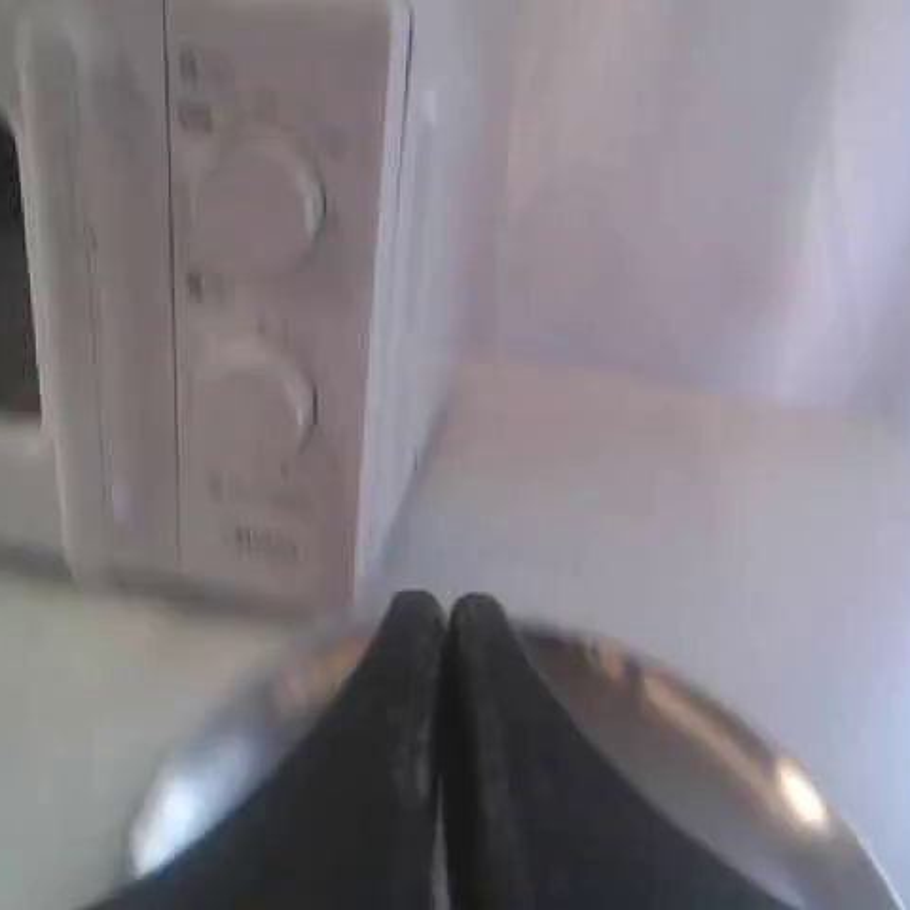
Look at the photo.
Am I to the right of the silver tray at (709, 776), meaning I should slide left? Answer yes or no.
No.

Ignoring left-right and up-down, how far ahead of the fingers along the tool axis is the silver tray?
About 19.7 cm along the axis.

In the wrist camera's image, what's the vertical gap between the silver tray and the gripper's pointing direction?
The silver tray is 19.1 cm down.

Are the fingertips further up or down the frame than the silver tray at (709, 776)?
In the frame, the fingertips appear further up.

